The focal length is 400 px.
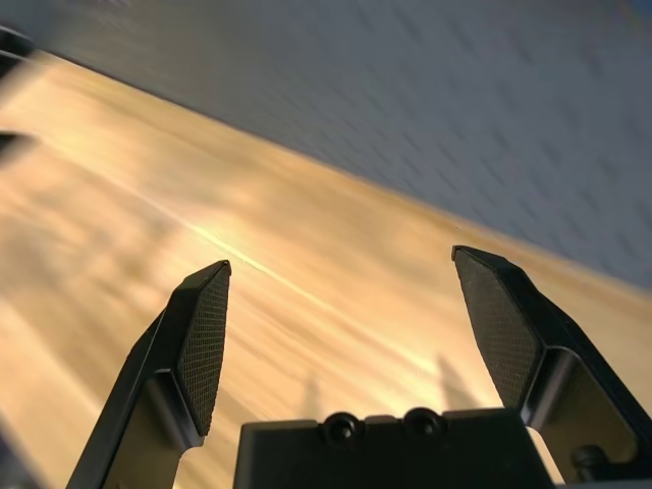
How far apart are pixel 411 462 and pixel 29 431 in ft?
1.026

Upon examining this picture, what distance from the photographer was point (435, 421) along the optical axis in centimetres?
6.3

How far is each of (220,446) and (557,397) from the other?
21.5 cm

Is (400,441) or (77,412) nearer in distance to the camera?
(400,441)

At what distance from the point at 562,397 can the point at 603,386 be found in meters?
0.013

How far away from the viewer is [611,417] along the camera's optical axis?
6.6 centimetres

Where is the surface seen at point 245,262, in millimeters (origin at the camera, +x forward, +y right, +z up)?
(303, -57, -14)

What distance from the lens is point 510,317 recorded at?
3.59 inches

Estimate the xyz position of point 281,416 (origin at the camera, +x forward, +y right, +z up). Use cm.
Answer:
(24.4, -2.4, -10.5)

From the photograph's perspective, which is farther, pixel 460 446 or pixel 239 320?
pixel 239 320

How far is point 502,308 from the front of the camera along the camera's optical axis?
9.6cm

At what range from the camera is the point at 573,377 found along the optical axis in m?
0.077

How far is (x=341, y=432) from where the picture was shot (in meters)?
0.064

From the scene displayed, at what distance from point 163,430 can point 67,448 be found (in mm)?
240

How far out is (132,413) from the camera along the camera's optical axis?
7.2 centimetres

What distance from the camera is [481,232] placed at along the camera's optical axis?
0.908ft

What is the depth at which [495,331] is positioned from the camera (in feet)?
0.328

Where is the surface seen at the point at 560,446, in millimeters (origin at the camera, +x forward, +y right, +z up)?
(81, 49, -42)

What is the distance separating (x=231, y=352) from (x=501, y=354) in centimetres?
20.8

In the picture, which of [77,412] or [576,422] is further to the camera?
[77,412]
